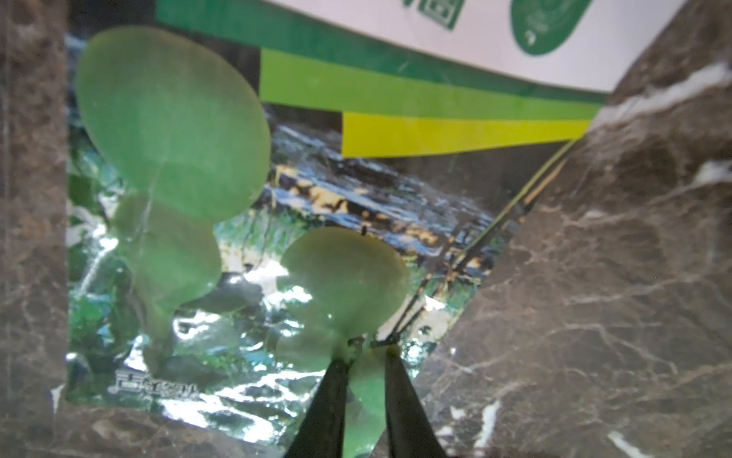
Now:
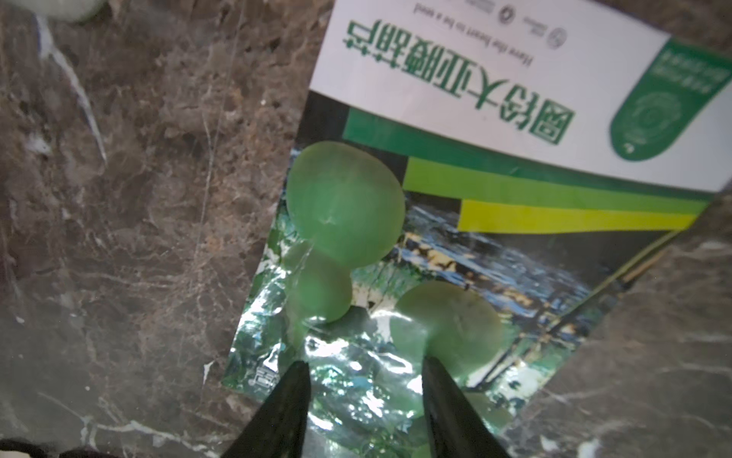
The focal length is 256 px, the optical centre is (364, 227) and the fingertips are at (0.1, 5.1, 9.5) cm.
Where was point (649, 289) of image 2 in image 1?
[543, 258]
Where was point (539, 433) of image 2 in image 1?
[449, 405]
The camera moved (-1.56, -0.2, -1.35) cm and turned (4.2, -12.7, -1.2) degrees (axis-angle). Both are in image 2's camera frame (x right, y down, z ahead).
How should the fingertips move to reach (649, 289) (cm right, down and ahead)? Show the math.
In image 1: (543, 258)
Lens distortion: small
With the camera's turn undone = (543, 258) rotated by (-4.2, 12.7, 1.2) degrees = (648, 292)
Shift in y = 292 - 289 = 3 px, too small to triangulate
Estimated depth ≈ 7.9 cm
Right of the camera = (x - centre x) * depth / focal length = (649 - 364) * 7.9 / 256 = 8.8 cm
Down from the camera = (y - centre y) * depth / focal length = (289 - 227) * 7.9 / 256 = 1.9 cm
From the fingertips = (right, down, depth) - fingertips = (8.8, 1.9, 7.9) - (0.1, 5.1, 9.5) = (8.7, -3.2, -1.6) cm
Would closing now pinch that exact spot? no
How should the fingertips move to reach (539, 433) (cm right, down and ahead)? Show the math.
In image 1: (449, 405)
Lens distortion: small
With the camera's turn undone = (449, 405) rotated by (-4.2, 12.7, 1.2) degrees = (521, 459)
Shift in y = 459 - 433 = 26 px
Pixels from centre = 459 - 227 = 232 px
Depth = (focal length * move down - pixels from centre * move ahead) / shift = (256 * (-0.2) - 232 * (-1.35)) / 26 = (-51.2 - (-313.2)) / 26 = 262 / 26 = 10.1 cm
Right of the camera ≈ 6.9 cm
Down from the camera ≈ 7.6 cm
From the fingertips = (right, down, depth) - fingertips = (6.9, 7.6, 10.1) - (0.1, 5.1, 9.5) = (6.8, 2.5, 0.6) cm
Would closing now pinch that exact spot? no
